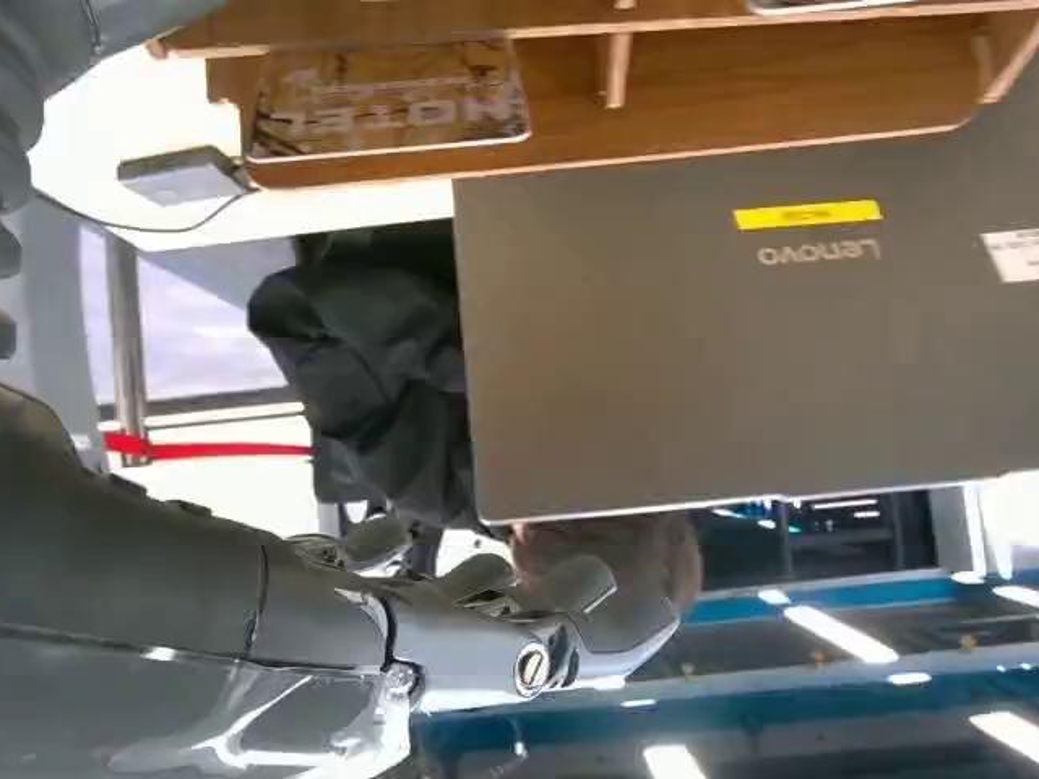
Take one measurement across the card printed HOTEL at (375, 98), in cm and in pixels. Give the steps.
Actual span ≈ 5.7 cm
Endpoints: (246, 107), (523, 89)
Span in pixels = √((523 - 246)² + (107 - 89)²) = 278 px
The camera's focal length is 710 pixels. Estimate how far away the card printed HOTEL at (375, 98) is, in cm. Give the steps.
Depth = focal length × actual span / span in pixels = 710 × 5.7 / 278 = 14.6 cm
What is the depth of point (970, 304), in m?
0.335
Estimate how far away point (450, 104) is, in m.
0.143
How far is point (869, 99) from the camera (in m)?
0.183
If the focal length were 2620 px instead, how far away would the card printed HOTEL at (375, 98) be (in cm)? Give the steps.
Depth = focal length × actual span / span in pixels = 2620 × 5.7 / 278 = 53.7 cm
